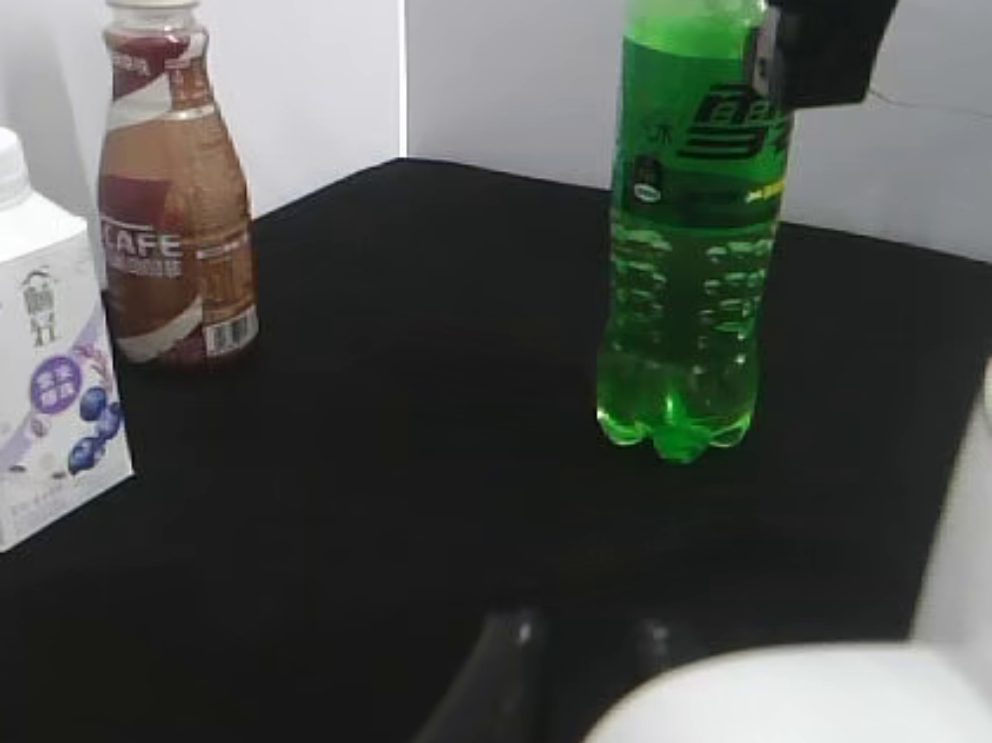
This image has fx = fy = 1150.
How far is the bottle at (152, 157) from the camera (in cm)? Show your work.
Physical size ≈ 5.0 cm
Edge pixels: (101, 162), (234, 149)
Size in the image = √((234 - 101)² + (162 - 149)²) = 134 px
Depth = focal length × physical size / size in the image = 1150 × 5.0 / 134 = 42.9 cm
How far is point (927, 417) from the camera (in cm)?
48.0
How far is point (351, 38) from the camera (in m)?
0.683
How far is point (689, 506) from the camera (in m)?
0.411
